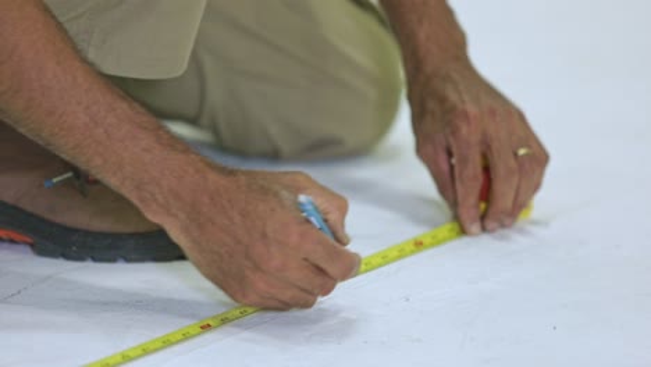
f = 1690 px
Query: What is the depth value of the spot at pixel 25,35?
Result: Around 3.2 feet
Query: What's the range from the camera to the blue pen at 313,214?
Result: Around 3.3 feet
Query: Depth reading at the spot at pixel 597,131?
Result: Around 4.7 feet
Query: I'm wondering how far the blue pen at 313,214 is from the spot at pixel 25,35.
Result: Around 0.7 feet
Query: Please tell me the depth of the spot at pixel 384,85 as seen from the camera.
Result: Around 4.5 feet
Query: How far does the spot at pixel 597,131 sit from the spot at pixel 541,213?
Result: Around 0.7 feet
